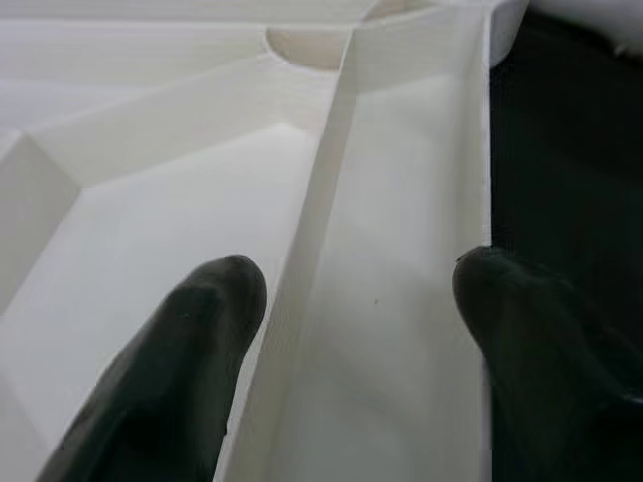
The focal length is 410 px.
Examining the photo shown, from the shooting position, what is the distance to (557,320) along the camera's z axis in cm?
6.5

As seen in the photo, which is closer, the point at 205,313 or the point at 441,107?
the point at 205,313

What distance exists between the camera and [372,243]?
0.510 ft

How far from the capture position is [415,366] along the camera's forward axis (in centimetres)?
12.3

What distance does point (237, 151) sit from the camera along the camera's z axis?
19.9cm

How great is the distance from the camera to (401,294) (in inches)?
5.55

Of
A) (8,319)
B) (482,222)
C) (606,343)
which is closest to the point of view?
(606,343)

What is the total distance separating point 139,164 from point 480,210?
161 mm

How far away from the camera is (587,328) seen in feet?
0.208

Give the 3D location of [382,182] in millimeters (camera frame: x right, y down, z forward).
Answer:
(24, -25, 172)

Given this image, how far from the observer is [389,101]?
7.84 inches

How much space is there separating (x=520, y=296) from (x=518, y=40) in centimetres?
19.3

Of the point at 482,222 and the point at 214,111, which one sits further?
the point at 214,111

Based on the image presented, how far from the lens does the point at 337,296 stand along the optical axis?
5.62 inches

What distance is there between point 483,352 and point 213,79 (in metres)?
0.154

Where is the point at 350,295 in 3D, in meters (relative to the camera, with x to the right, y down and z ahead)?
(0.008, 0.019, 0.143)

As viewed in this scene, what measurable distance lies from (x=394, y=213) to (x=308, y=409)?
0.261 feet

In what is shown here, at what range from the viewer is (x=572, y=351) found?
6.1cm

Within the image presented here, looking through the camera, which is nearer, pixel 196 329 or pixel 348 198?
pixel 196 329

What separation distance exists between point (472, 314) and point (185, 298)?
6.2 centimetres

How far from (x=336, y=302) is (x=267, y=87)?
0.344 ft

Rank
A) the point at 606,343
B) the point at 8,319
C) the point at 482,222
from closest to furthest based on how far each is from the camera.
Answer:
the point at 606,343 < the point at 482,222 < the point at 8,319

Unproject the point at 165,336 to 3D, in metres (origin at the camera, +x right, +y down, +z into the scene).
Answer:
(-0.025, 0.015, 0.064)
